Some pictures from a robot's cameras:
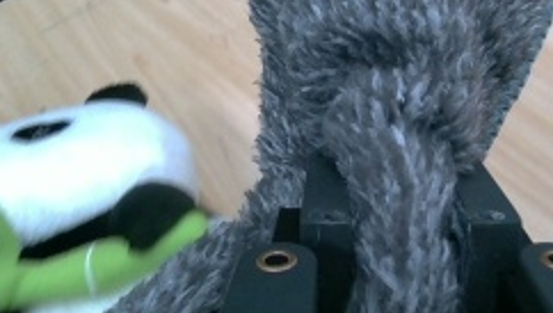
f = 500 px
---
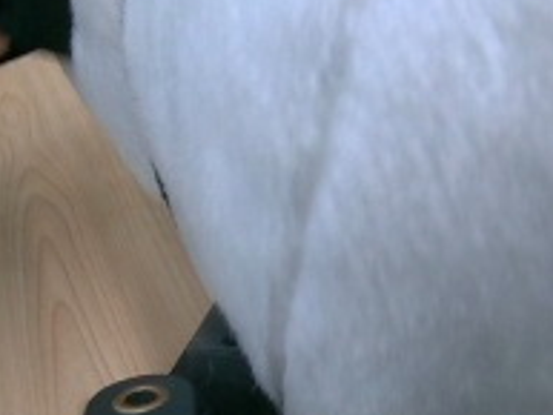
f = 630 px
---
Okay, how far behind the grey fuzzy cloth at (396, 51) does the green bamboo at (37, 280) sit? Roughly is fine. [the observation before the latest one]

Estimated 0.12 meters.

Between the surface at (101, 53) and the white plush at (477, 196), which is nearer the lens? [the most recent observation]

the white plush at (477, 196)

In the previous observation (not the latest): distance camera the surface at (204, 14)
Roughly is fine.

It's roughly 0.43 meters from the lens.

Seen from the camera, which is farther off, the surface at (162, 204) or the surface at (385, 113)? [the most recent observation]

Looks like the surface at (162, 204).

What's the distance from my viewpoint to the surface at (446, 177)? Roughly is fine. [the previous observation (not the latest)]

Roughly 0.08 meters.

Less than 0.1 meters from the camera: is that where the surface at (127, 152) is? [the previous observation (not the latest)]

Nope

